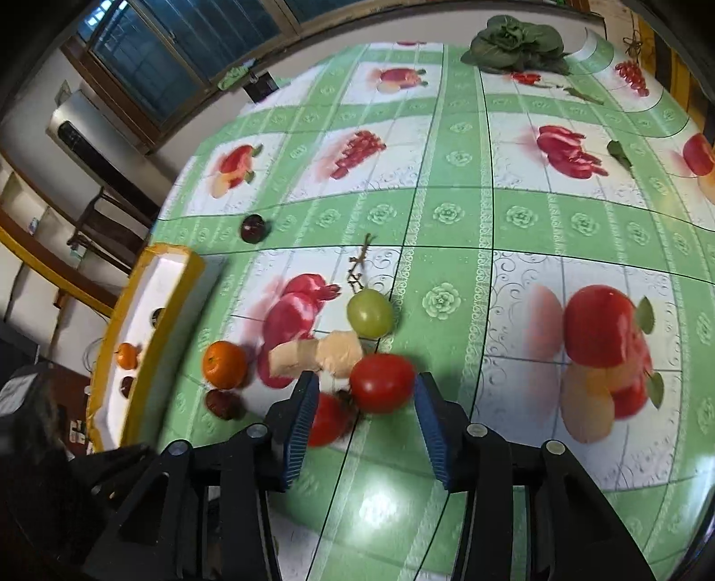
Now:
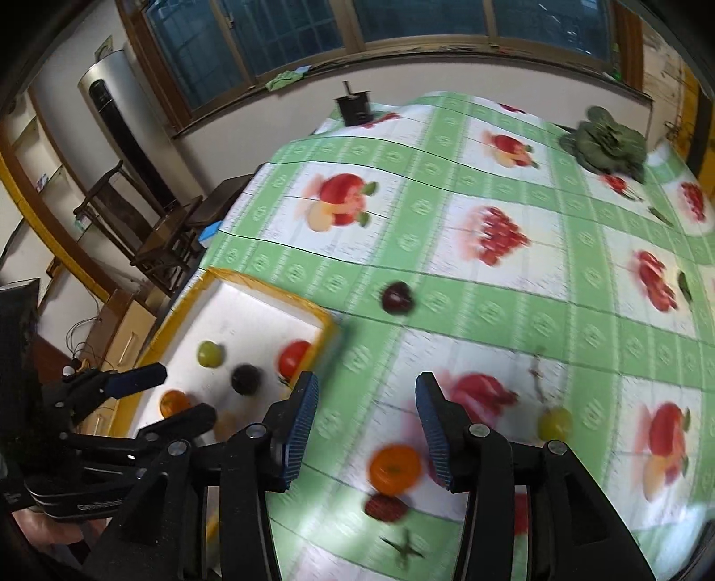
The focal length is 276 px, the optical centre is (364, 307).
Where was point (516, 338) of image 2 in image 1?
[347, 233]
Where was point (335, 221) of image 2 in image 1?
[230, 186]
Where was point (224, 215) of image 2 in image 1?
hidden
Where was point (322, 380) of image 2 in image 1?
[202, 307]
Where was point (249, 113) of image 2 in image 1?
[210, 114]
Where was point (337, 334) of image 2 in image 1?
[211, 269]
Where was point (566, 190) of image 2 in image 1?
[453, 94]
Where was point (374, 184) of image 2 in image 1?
[260, 146]
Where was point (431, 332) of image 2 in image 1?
[275, 249]
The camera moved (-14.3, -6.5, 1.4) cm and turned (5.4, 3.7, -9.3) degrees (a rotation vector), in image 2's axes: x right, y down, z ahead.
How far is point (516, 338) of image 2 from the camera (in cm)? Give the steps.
Same point in image 1: (347, 233)
Lens distortion: too large to triangulate
Depth by eye ~ 19.9 cm
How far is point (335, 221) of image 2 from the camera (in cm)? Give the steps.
Same point in image 1: (230, 186)
Lens distortion: too large to triangulate
Depth by eye ~ 30.6 cm
